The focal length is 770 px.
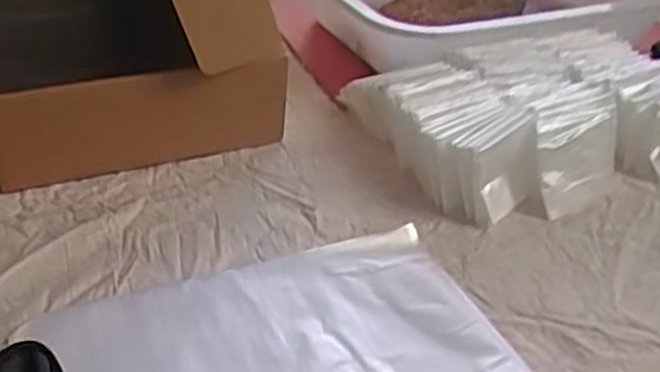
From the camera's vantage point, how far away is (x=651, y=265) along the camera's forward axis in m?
0.623

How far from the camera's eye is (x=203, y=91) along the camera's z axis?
0.633 metres

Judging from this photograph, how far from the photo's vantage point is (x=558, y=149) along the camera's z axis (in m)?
0.651

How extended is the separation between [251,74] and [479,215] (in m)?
0.216

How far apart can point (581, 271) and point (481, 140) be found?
0.123 m

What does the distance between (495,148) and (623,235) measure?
121 millimetres

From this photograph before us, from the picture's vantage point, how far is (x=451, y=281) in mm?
563

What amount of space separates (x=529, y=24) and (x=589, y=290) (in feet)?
1.024

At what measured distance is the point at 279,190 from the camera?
643 millimetres

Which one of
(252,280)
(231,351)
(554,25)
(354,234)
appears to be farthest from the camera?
(554,25)

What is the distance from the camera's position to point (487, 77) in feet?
2.327

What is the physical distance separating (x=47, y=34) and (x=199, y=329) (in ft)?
1.385

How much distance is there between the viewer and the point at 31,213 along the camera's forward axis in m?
0.587

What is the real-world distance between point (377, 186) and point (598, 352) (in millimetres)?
217

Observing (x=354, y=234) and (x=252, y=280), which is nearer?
(x=252, y=280)

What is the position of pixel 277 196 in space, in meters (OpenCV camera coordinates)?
(-0.044, 0.009, 0.635)

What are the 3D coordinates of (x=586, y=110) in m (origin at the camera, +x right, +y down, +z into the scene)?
(0.207, -0.061, 0.684)

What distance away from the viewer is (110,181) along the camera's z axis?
2.038 ft

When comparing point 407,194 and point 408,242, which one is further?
point 407,194

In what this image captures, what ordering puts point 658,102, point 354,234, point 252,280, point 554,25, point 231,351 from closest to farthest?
point 231,351 < point 252,280 < point 354,234 < point 658,102 < point 554,25

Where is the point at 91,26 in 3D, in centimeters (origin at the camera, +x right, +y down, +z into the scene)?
(-24.9, -16.6, 78.4)

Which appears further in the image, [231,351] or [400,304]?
[400,304]

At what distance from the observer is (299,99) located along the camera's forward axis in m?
0.768
